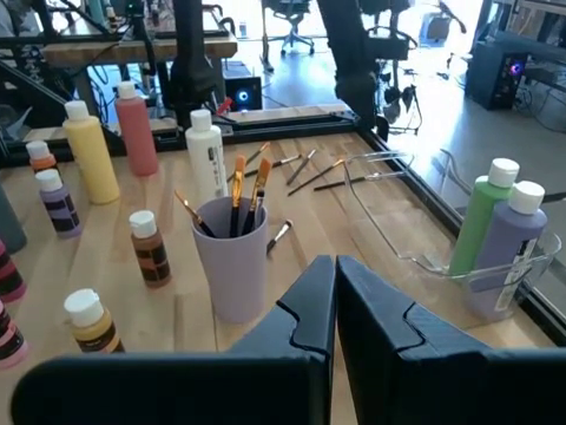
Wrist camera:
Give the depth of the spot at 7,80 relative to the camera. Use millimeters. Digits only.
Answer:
671
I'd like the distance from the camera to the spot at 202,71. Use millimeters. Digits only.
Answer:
725
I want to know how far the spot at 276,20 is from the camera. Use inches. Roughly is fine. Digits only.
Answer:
176
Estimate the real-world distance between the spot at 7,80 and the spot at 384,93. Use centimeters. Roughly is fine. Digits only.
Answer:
229
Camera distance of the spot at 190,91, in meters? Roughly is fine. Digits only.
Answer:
0.73
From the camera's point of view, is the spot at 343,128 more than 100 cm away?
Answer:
No.
